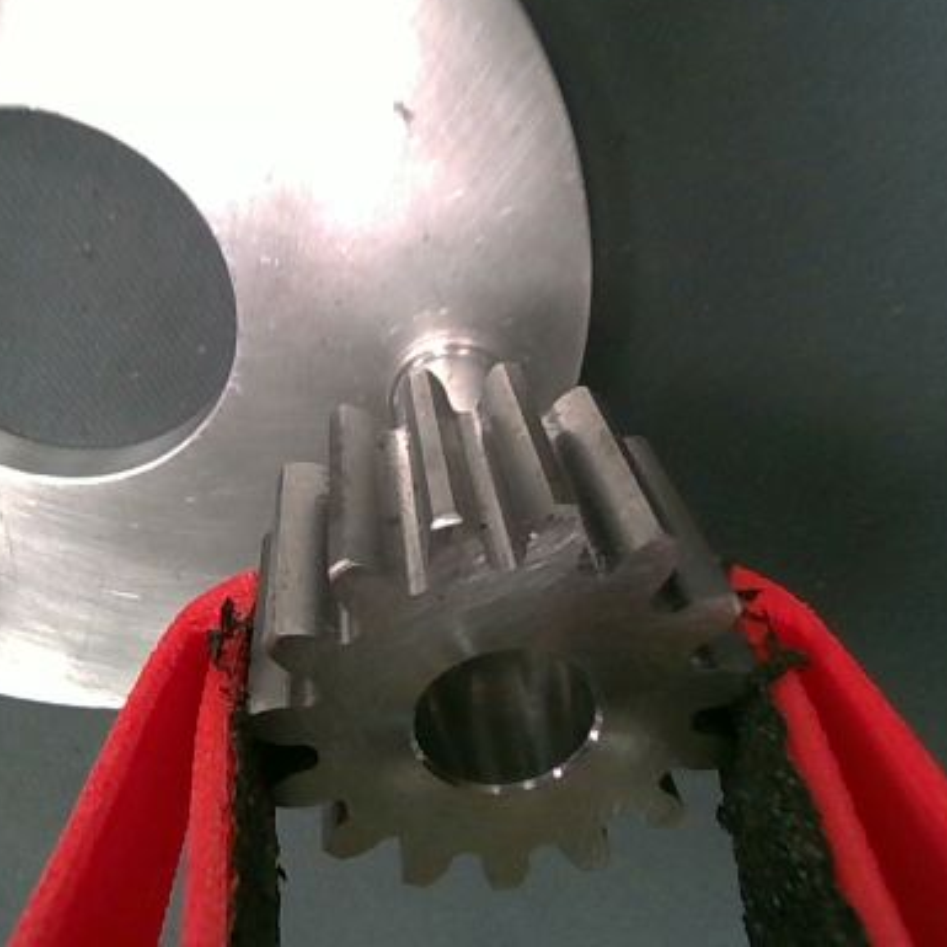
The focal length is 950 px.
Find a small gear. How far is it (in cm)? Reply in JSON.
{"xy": [495, 645], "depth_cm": 7.4}
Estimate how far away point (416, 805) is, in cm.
8.1
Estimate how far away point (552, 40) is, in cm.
11.1
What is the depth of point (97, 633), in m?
0.145
